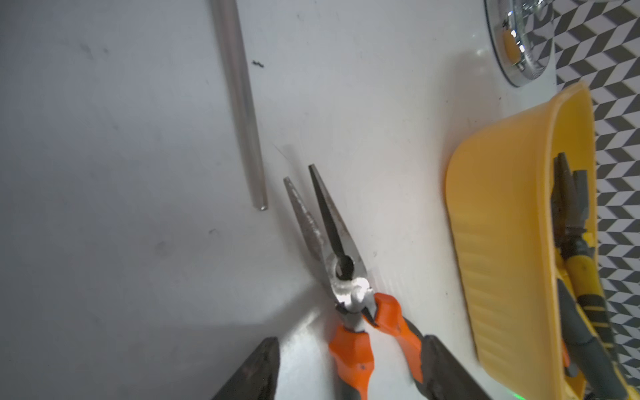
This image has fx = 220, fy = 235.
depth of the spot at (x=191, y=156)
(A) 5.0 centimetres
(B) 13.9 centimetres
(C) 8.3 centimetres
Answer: (C)
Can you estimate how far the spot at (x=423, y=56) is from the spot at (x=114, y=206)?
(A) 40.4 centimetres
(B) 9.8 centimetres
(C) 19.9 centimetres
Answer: (C)
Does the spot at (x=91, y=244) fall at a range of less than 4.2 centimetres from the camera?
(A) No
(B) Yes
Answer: (A)
